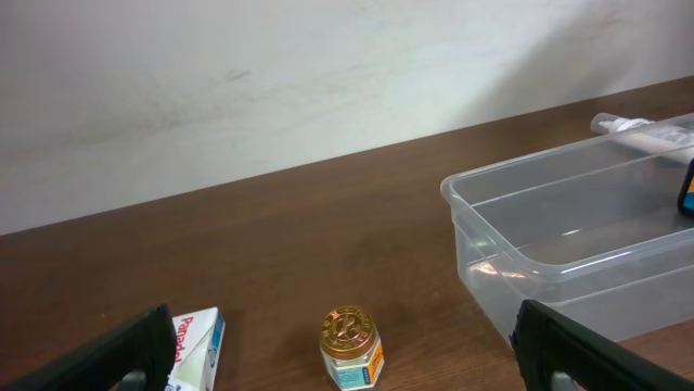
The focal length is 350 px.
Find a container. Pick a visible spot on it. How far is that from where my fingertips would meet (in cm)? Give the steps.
Where the fingertips would meet: pixel (345, 321), depth ≈ 9.5 cm
Container: pixel (350, 338), depth ≈ 23.6 cm
Ahead = object depth − fingertip depth = 23.6 − 9.5 = 14.1 cm
Right of the fingertips ≈ 0.2 cm
Down from the fingertips ≈ 6.1 cm
Straight-line distance = √(ahead² + right² + down²) = √(14.1² + 0.2² + 6.1²) = 15.4 cm
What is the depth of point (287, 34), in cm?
53.5
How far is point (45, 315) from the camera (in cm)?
39.0
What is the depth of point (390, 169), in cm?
55.7
